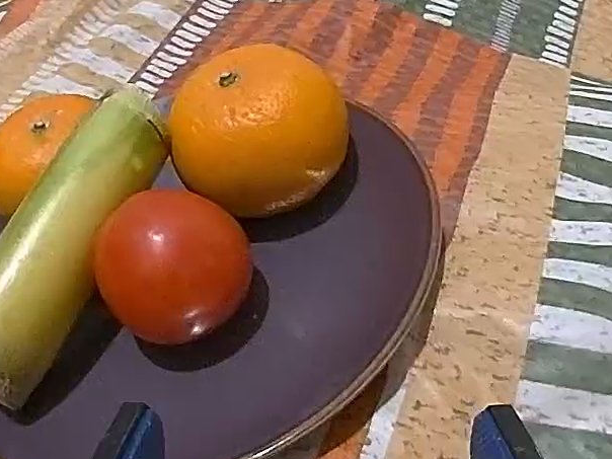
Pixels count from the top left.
[request] Looking at a transparency of this image from the side where it reads correctly, is the big red tomato near <170, 255> to the left or right?
[reply] left
[request] Could the gripper sweep through the whole left half of the photo and hit the big red tomato near <170, 255>?
[reply] yes
